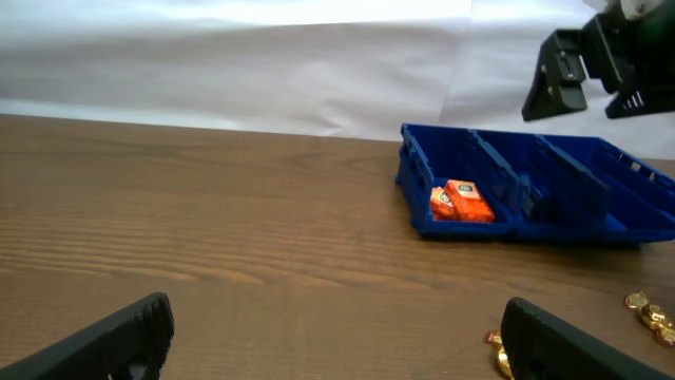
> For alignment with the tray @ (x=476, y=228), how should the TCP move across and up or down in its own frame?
Right: 144 millimetres, down: 130 millimetres
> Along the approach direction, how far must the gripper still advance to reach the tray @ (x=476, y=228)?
255 millimetres
